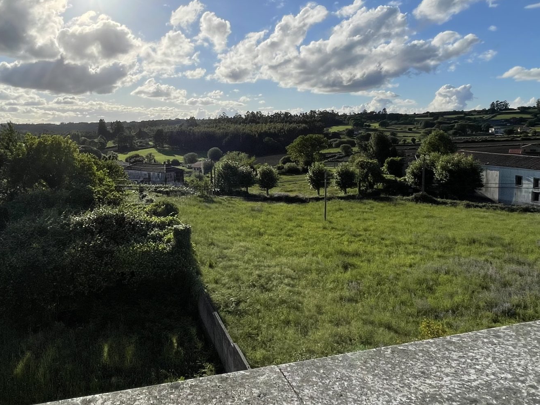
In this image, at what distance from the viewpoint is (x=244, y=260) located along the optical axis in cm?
1046

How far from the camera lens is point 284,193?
31664 millimetres

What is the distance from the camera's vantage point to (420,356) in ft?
4.27

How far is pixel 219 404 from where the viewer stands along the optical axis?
3.36 feet

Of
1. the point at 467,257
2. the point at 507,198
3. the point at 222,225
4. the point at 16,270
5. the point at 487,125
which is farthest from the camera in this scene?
the point at 487,125

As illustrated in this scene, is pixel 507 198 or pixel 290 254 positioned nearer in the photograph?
pixel 290 254

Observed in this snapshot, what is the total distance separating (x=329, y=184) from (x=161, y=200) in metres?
21.9

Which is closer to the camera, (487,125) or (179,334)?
(179,334)

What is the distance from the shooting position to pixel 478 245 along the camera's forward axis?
12.8m

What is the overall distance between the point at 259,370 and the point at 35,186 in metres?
11.0

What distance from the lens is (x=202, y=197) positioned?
81.8 feet

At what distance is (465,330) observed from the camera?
24.2 ft

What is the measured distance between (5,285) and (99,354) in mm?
2235

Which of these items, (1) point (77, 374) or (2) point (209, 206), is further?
(2) point (209, 206)

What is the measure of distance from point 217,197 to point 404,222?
12.9 meters

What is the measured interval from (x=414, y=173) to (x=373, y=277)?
21.2m

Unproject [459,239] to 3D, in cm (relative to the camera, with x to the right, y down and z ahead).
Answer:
(568, 105, 1364)

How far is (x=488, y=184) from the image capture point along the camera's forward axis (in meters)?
29.5

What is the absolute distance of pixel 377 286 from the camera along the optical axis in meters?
8.57

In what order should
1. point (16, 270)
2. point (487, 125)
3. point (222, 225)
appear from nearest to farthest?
point (16, 270) < point (222, 225) < point (487, 125)

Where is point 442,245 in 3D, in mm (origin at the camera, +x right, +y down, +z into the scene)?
(4864, 1163, 12868)

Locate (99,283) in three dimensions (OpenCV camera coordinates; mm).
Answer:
(-2989, 1373, 7066)

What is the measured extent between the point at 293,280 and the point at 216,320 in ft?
9.15
